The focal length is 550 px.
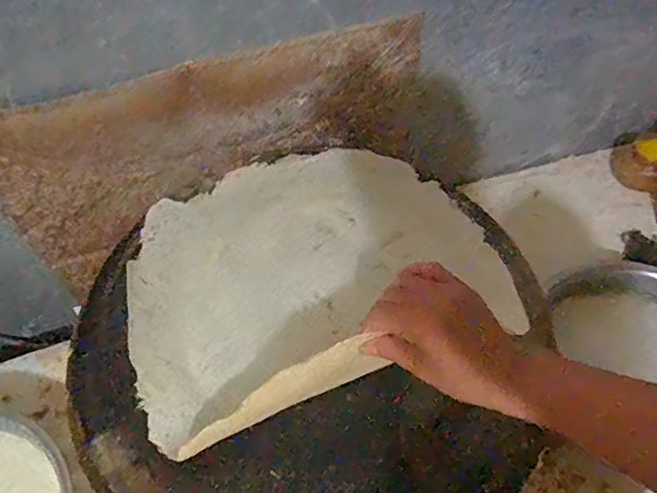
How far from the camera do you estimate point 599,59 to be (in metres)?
0.960

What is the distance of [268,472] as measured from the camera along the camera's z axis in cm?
52.9

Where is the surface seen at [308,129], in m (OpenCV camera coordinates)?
(-0.033, -0.189, 0.886)

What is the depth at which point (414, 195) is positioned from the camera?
72.5 centimetres

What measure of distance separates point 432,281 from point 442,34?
0.513 metres

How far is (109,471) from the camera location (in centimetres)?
54.4

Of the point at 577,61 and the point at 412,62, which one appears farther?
the point at 577,61

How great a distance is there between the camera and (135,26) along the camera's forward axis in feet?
2.240

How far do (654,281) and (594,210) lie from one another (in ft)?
0.720

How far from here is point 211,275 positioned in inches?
25.90

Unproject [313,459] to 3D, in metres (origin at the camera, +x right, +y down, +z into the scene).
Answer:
(-0.015, 0.208, 0.534)

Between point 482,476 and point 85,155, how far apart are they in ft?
2.261

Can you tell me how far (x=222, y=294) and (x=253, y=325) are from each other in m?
0.056

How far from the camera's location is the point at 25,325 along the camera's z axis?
108.7 centimetres

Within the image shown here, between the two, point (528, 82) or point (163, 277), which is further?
point (528, 82)

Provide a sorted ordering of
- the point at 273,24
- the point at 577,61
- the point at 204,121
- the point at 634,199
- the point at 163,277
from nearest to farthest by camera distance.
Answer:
1. the point at 163,277
2. the point at 273,24
3. the point at 204,121
4. the point at 577,61
5. the point at 634,199

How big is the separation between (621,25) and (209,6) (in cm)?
67.1

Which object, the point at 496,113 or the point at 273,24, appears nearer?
the point at 273,24

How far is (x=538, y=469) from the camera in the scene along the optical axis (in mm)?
491

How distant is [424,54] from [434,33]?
37 millimetres

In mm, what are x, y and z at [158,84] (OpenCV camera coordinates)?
(-238, -226, 762)

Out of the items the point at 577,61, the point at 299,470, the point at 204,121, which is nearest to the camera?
the point at 299,470

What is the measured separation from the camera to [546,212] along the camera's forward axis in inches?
41.87
